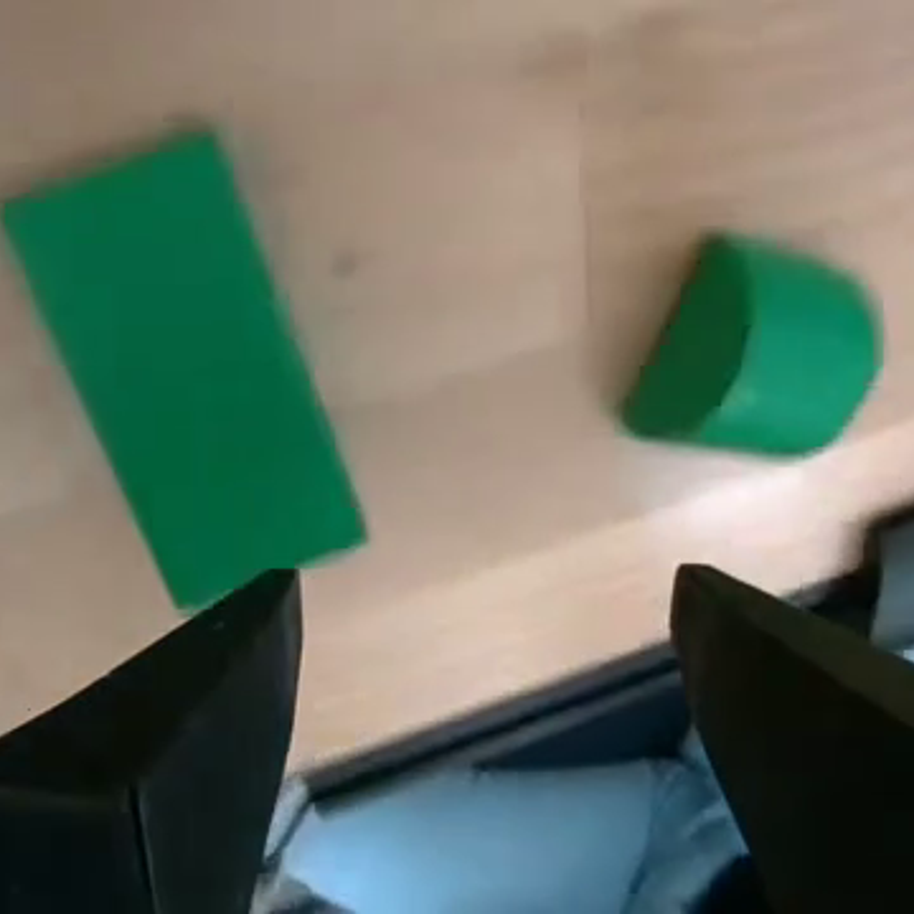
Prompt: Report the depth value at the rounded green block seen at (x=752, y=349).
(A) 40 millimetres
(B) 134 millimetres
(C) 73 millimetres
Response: B

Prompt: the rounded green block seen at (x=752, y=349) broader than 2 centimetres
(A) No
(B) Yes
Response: B

